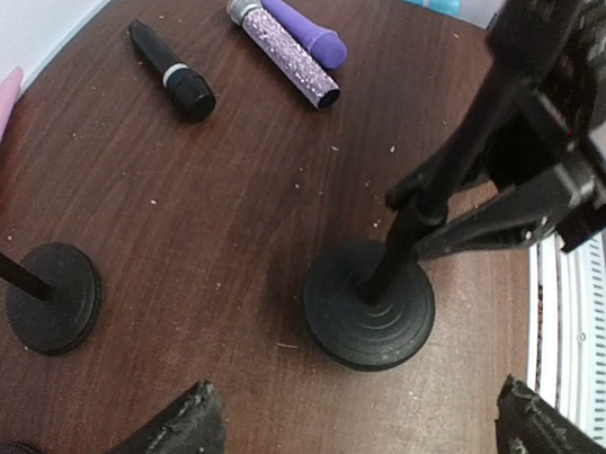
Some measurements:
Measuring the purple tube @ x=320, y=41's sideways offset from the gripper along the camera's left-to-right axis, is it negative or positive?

negative

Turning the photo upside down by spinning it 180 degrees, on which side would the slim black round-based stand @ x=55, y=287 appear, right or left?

right

